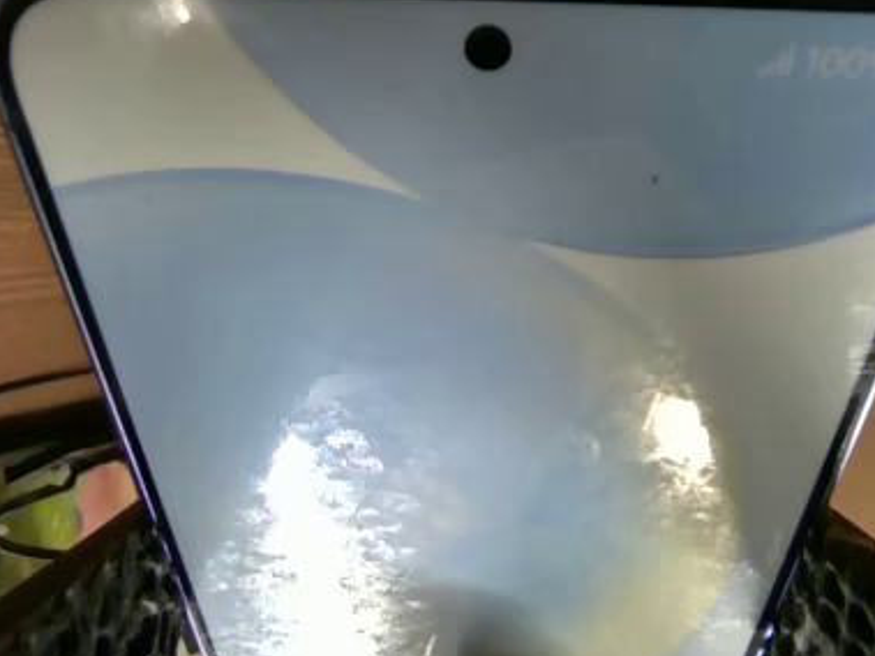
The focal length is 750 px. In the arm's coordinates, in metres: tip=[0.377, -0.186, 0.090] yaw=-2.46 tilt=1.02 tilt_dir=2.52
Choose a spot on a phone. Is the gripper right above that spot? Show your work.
Phone: at (497, 204)
Going straight down, the gripper lands at: (488, 539)
Error right in the image ≈ 0.014 m
Error up in the image ≈ 0.041 m
Image right, in the arm's axes = (cos(yaw), sin(yaw)) = (cos(-2.46), sin(-2.46)) = (-0.777, -0.630)
Image up, in the arm's axes = (-sin(yaw), cos(yaw)) = (0.630, -0.777)
Move = error right · image right + error up · image up = 0.014 · (-0.777, -0.630) + 0.041 · (0.630, -0.777) = (0.015, -0.041) m
New position = tip + move = (0.377, -0.186) + (0.015, -0.041) = (0.392, -0.227) m
Length of the move = √(0.015² + (-0.041)²) = 0.044 m
Lined up (within 0.02 m)? 0.044 ≥ 0.02, so no
